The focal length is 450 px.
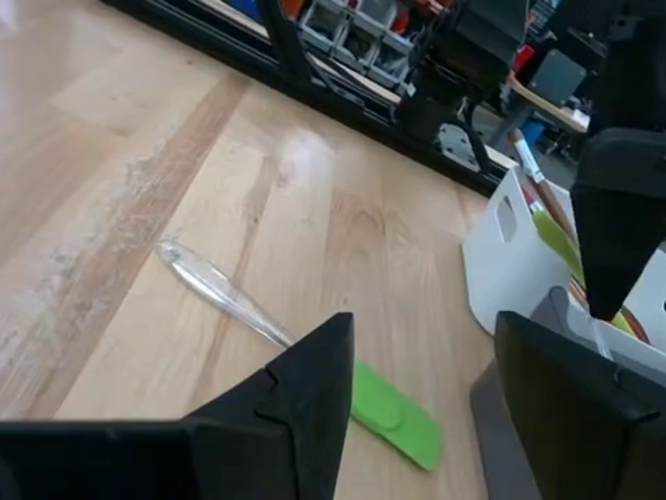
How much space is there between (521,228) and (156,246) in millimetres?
225

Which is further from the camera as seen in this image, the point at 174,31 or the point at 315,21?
the point at 315,21

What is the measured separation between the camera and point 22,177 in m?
0.237

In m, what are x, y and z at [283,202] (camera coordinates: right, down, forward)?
(-0.033, -0.034, 0.323)

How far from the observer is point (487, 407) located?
10.37 inches

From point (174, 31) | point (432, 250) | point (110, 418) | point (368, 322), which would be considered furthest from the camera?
point (174, 31)

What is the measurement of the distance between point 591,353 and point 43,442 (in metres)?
0.079

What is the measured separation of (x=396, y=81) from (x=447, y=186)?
1.648 m

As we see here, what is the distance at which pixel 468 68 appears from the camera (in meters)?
0.417

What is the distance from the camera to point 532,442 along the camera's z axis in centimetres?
8.3

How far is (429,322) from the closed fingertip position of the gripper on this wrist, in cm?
19.7

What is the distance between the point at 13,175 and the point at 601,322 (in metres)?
0.341

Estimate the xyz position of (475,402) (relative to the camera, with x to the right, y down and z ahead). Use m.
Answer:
(0.086, 0.091, 0.263)

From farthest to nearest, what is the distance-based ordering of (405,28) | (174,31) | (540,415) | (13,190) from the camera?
(405,28) > (174,31) > (13,190) > (540,415)

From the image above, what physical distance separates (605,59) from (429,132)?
278 mm

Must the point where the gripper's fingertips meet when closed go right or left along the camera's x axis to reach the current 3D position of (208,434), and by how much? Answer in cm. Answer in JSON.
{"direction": "left", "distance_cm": 3.2}

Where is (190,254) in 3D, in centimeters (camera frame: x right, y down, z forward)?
(-7.5, 0.3, 24.9)

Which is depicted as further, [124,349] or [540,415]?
[124,349]

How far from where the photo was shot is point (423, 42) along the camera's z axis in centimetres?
43.6

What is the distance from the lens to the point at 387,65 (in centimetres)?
196.1

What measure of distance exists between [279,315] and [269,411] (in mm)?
184

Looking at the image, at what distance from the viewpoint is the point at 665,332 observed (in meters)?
0.347

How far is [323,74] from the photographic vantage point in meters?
0.454

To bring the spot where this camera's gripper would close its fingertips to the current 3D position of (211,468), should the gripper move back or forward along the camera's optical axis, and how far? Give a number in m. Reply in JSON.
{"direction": "back", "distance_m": 0.068}

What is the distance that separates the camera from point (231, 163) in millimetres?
327

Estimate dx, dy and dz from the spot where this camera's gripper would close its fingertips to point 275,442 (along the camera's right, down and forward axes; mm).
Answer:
(-29, 4, -53)

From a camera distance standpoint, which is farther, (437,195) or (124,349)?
(437,195)
